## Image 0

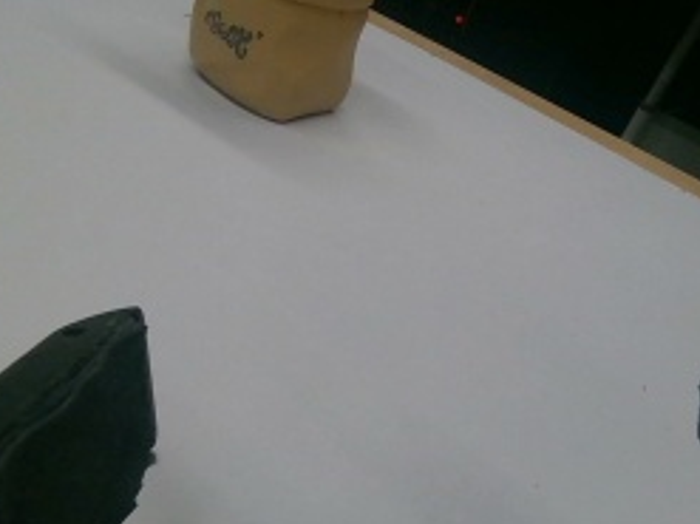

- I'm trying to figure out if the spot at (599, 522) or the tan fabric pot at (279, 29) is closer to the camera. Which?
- the spot at (599, 522)
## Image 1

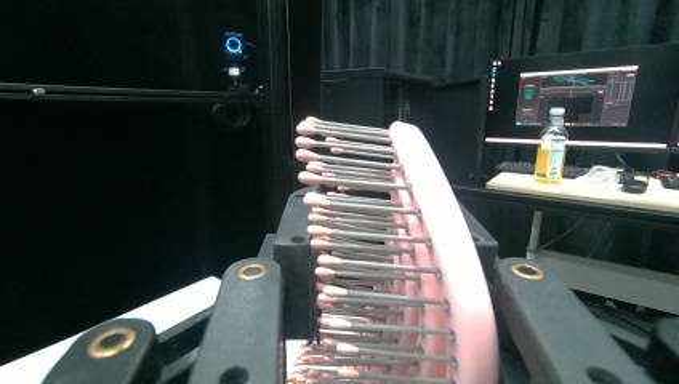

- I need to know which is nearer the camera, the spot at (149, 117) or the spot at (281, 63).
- the spot at (149, 117)
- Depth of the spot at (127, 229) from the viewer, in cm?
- 118.9cm
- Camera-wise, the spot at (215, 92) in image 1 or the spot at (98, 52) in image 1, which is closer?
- the spot at (98, 52) in image 1
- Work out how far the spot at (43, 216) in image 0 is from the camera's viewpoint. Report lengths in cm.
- 21.1cm
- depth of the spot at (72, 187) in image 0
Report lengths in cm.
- 22.8cm
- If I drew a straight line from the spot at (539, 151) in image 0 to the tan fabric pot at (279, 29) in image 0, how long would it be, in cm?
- 17.7cm
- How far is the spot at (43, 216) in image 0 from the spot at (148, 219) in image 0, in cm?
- 3.3cm
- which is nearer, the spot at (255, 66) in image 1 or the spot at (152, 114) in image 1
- the spot at (152, 114) in image 1
